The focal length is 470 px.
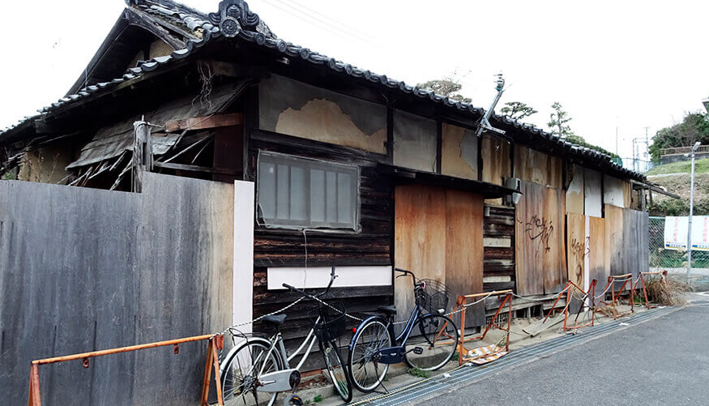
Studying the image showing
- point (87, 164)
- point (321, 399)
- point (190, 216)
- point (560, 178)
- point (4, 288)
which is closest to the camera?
point (4, 288)

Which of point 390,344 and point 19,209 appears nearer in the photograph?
point 19,209

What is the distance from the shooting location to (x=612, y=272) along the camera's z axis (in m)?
14.6

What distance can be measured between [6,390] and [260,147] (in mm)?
3564

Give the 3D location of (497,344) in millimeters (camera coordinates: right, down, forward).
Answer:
(2789, 2776, 9191)

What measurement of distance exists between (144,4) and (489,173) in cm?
824

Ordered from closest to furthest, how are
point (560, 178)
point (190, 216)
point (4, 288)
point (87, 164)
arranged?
point (4, 288) → point (190, 216) → point (87, 164) → point (560, 178)

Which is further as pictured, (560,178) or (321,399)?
(560,178)

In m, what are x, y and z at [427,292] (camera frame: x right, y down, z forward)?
(1.28, 1.56, 8.22)

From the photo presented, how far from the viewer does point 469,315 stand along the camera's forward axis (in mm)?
9099

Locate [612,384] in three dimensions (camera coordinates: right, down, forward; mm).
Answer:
(3750, 2642, 6845)

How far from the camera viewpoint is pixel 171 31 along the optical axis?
358 inches

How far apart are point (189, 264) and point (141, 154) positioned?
1.30 m

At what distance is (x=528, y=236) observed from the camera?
11120 millimetres

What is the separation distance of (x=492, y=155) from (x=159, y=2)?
8.07m

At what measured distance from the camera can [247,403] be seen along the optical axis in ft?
18.0

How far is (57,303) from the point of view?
4.21m

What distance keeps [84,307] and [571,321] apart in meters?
11.1

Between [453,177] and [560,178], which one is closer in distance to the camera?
[453,177]

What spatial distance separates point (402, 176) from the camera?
7.32 metres

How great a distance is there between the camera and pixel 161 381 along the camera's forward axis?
4.86m

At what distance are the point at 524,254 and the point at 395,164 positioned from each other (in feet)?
15.7

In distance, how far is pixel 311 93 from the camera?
6.72 metres
